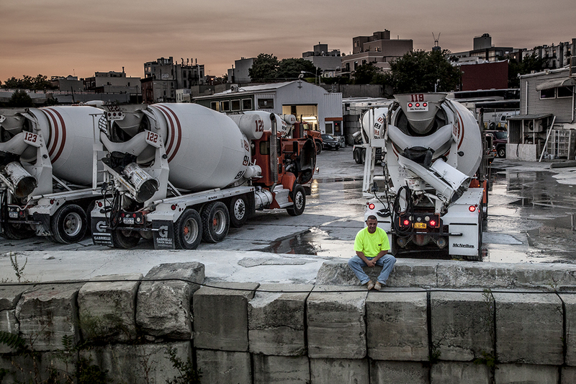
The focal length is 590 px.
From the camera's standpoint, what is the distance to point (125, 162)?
12117 mm

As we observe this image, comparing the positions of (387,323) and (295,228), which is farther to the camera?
(295,228)

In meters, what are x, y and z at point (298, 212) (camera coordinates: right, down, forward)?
(0.31, 0.62, 17.66)

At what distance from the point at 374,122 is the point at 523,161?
82.4 ft

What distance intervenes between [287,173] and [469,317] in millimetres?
11835

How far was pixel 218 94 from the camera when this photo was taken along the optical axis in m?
50.4

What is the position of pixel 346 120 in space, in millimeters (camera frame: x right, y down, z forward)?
(5379, -6534, 54312)

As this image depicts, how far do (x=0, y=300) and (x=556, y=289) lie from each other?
6200mm

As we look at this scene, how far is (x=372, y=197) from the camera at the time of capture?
41.0 ft

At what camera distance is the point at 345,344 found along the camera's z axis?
246 inches

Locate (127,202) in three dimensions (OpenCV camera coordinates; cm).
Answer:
(-337, 21, 1245)

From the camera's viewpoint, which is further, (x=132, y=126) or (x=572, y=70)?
(x=572, y=70)

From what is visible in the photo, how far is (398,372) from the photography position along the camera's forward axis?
20.5 ft

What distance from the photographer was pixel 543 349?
5.82 metres

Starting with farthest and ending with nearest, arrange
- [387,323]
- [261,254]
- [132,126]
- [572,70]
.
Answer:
[572,70] > [132,126] > [261,254] > [387,323]

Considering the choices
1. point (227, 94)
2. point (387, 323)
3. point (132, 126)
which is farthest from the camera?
point (227, 94)

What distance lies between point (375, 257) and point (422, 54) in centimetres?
5505

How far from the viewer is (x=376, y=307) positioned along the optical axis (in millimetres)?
6160

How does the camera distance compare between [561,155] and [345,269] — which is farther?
[561,155]

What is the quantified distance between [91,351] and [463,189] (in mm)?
7622

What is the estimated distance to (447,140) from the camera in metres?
11.0

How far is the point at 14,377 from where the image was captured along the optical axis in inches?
274

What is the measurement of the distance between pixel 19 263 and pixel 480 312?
7.94 metres
